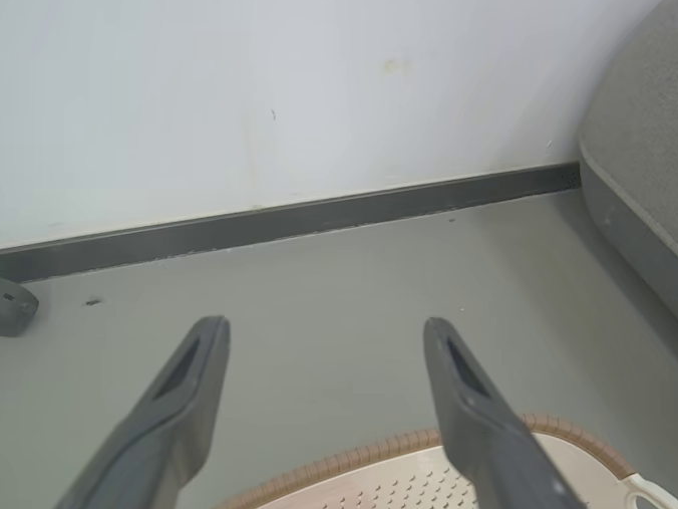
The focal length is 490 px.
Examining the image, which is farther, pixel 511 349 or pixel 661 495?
pixel 511 349

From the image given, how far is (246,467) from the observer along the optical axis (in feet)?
1.396

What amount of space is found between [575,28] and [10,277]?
69.0cm

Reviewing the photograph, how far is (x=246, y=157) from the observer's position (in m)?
0.552

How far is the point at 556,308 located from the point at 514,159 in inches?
8.27

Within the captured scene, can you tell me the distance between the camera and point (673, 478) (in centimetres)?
44.9

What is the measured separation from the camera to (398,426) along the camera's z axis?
0.468 m

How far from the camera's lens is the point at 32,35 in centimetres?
41.1

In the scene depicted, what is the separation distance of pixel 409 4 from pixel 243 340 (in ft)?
1.216

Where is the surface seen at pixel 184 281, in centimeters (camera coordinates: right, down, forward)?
(-18.3, 3.2, 57.7)

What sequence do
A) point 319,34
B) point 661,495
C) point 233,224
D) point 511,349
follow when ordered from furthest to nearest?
1. point 233,224
2. point 511,349
3. point 319,34
4. point 661,495

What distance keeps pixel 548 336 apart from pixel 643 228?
152 millimetres

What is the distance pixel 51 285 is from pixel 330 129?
14.55 inches

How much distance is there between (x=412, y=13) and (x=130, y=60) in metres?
0.266

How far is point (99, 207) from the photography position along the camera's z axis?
21.26 inches

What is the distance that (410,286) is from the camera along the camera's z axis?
1.956 feet

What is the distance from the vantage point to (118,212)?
21.67 inches

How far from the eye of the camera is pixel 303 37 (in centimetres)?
48.2

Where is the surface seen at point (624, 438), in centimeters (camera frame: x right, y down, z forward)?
(28.7, 18.3, 47.5)

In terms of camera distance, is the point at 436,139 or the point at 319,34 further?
the point at 436,139

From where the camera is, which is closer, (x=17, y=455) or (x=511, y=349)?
(x=17, y=455)

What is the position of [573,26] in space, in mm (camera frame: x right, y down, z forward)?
(251, -242, 557)

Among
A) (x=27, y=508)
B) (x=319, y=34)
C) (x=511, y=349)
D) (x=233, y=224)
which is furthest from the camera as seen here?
(x=233, y=224)
